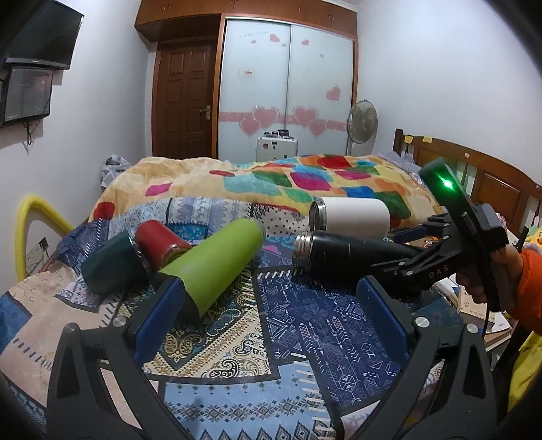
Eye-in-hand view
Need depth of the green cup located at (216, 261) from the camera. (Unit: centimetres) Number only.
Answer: 22.1
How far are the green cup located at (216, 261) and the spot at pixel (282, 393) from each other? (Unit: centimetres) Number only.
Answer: 15.3
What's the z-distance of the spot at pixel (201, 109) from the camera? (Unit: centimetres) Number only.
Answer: 229.1
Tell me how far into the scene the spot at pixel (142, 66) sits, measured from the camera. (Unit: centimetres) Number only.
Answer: 167.9
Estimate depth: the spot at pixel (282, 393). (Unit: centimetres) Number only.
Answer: 12.8
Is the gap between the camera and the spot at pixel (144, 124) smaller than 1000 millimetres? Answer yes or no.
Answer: no
